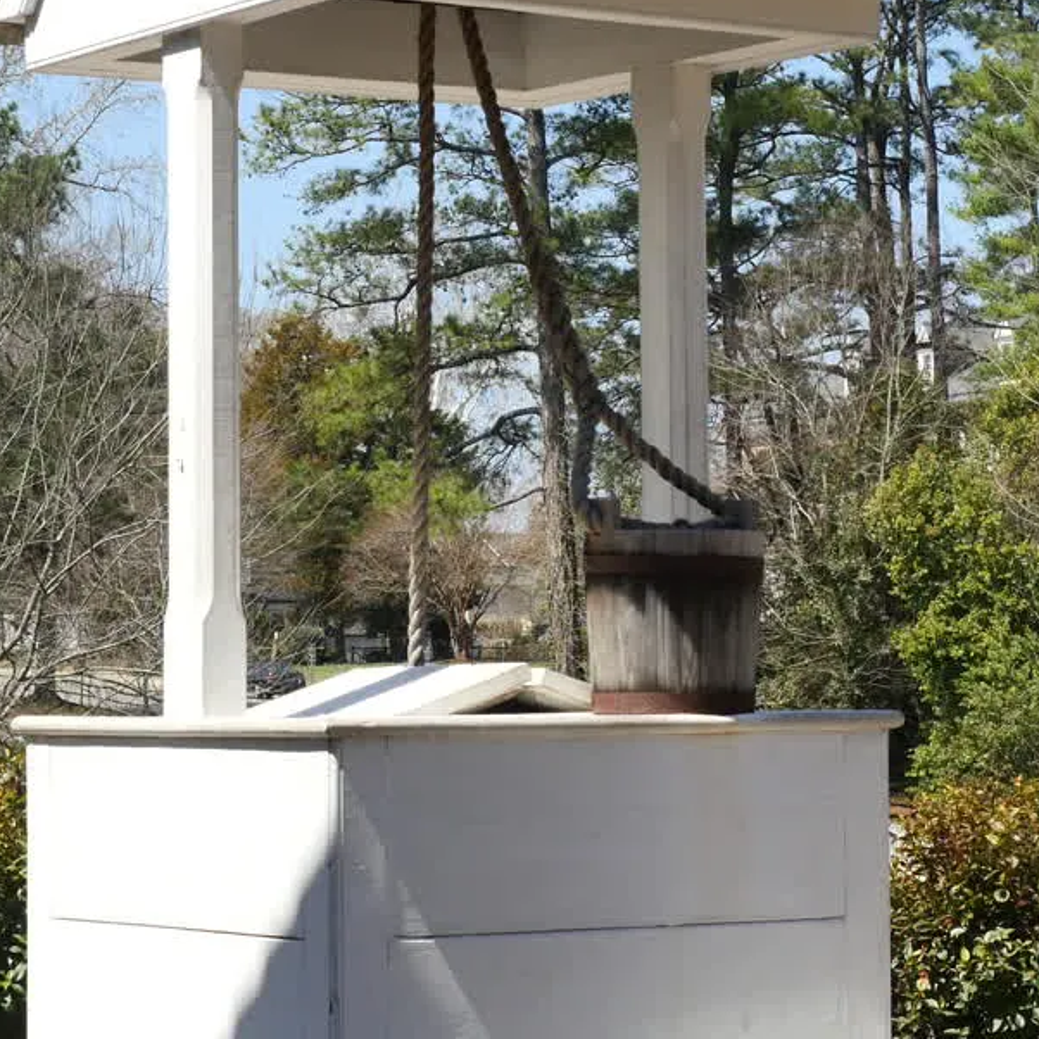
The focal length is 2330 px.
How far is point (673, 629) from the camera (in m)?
3.846
